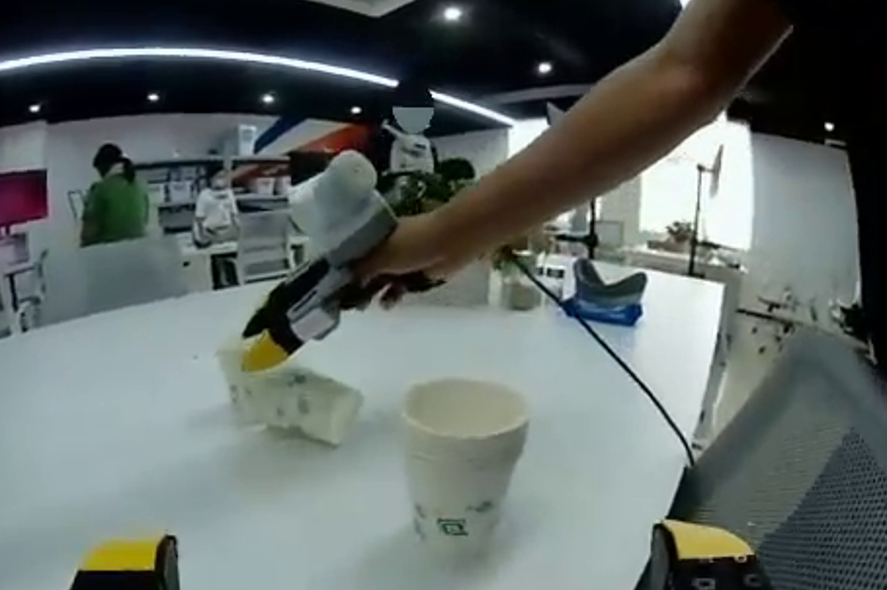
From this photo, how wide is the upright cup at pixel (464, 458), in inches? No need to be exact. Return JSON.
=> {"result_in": 2}
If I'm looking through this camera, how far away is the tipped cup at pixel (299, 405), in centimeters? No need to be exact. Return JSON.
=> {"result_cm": 35}
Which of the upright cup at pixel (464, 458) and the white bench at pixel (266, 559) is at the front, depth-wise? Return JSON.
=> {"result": "upright cup"}
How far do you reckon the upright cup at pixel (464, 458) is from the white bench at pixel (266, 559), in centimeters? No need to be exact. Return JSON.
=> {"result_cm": 15}
